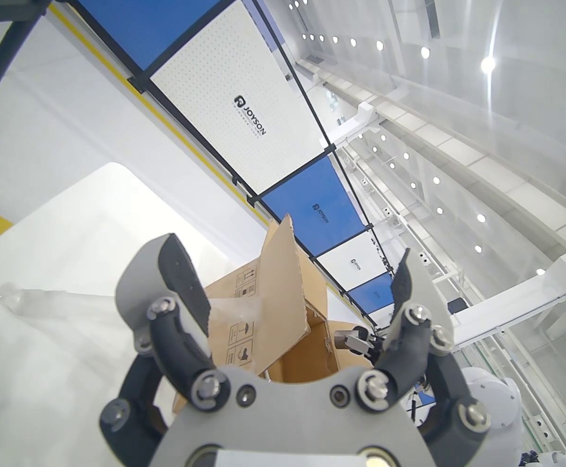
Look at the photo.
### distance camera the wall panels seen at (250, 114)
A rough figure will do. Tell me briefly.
Roughly 7 feet from the viewpoint.

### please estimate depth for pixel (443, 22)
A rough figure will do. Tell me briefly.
17 feet or so.

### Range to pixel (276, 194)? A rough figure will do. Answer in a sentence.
That's 9 feet.

